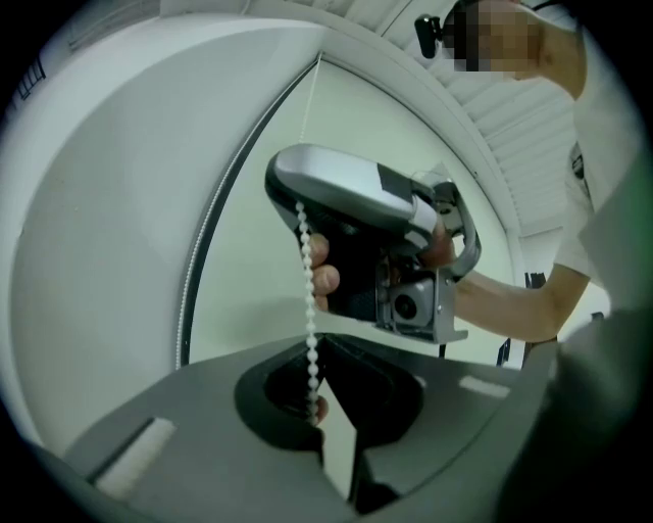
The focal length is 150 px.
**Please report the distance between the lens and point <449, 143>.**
0.832 metres.

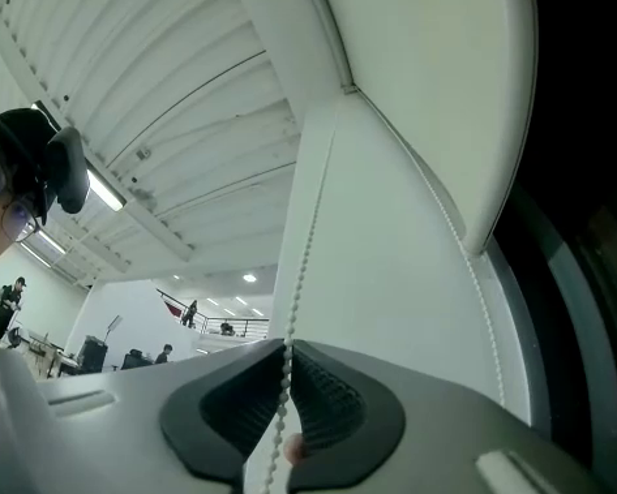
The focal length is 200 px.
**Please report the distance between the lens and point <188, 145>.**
1.155 metres.

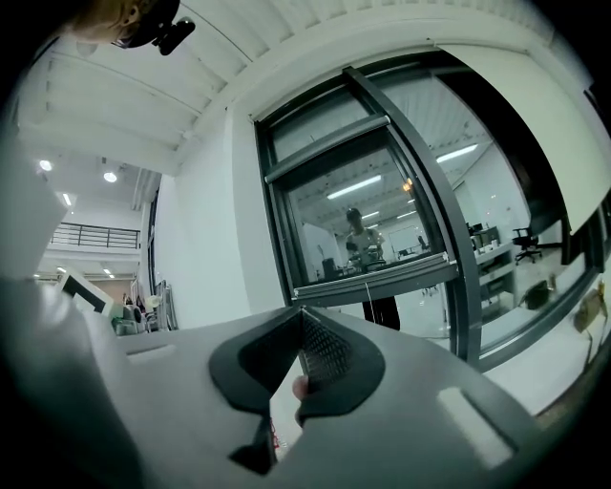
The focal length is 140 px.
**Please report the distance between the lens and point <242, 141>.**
0.806 metres.

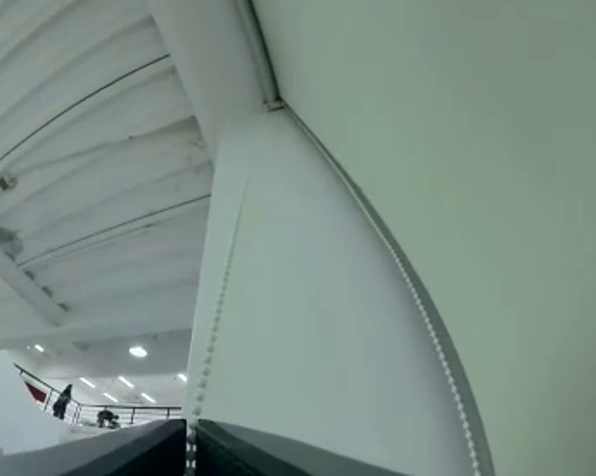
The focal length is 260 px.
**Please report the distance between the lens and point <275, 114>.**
0.855 metres.

